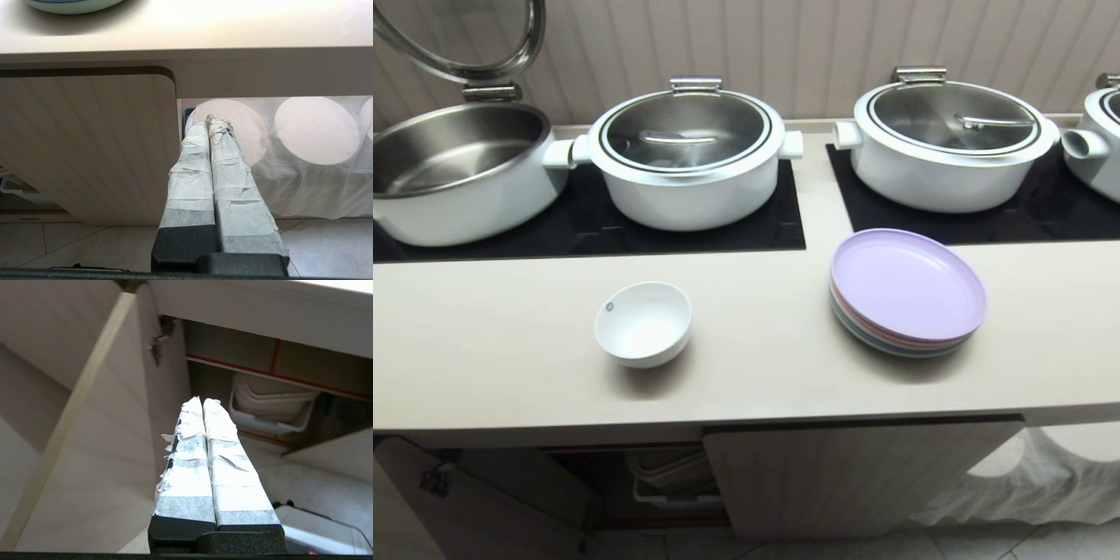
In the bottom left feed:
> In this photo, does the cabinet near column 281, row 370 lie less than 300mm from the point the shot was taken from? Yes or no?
no
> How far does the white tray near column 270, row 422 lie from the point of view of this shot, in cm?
Around 84.7cm.
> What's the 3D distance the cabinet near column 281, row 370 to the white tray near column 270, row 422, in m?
It comes to 0.254m.
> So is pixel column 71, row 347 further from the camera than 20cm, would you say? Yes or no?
yes
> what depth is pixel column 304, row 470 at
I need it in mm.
About 1029mm from the camera.
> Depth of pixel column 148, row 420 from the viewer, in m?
0.445m, roughly.
